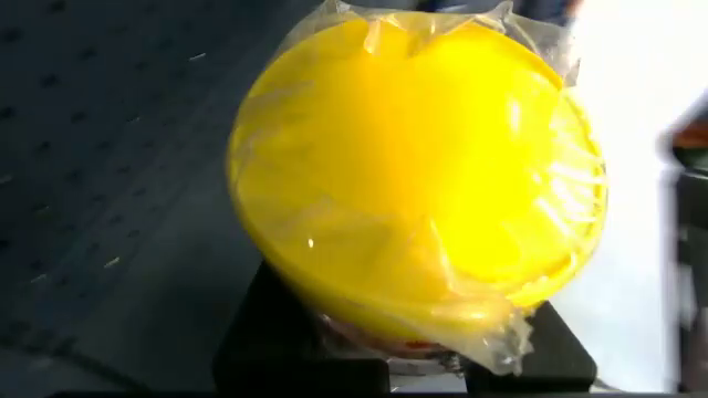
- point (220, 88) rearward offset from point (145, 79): 0.075 m
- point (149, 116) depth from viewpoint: 0.260 m
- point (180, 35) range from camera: 0.256 m
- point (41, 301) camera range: 0.224 m
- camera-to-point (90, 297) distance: 0.252 m
